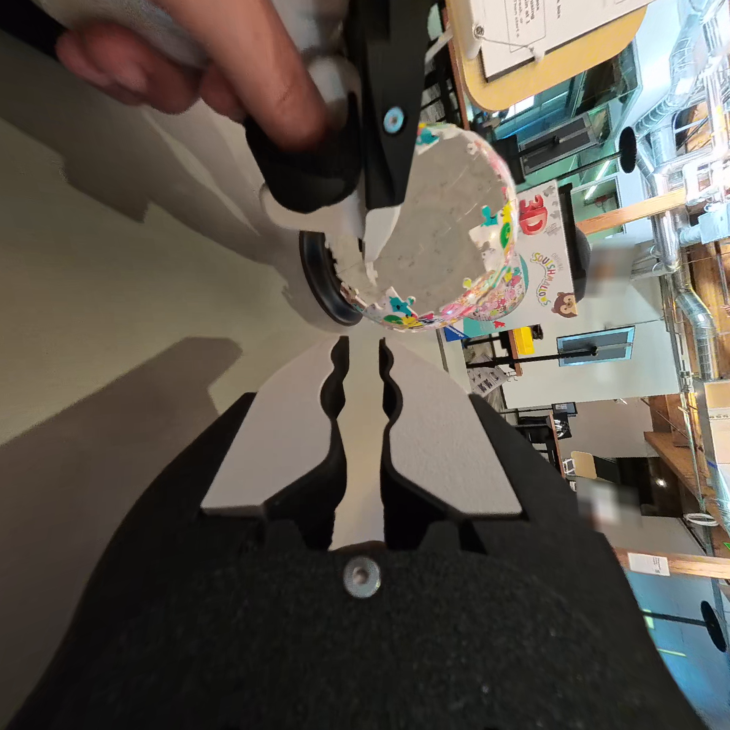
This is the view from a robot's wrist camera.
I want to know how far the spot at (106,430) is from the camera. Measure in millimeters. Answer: I'd say 103 mm.
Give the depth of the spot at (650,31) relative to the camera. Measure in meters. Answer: Depth: 3.404 m.
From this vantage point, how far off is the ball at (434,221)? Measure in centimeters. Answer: I'd say 16.5 cm.
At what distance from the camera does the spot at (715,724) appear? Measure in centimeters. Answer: It's about 417.1 cm away.
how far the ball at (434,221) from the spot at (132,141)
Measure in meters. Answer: I'd say 0.139 m.
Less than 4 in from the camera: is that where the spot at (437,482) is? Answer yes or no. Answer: Yes.
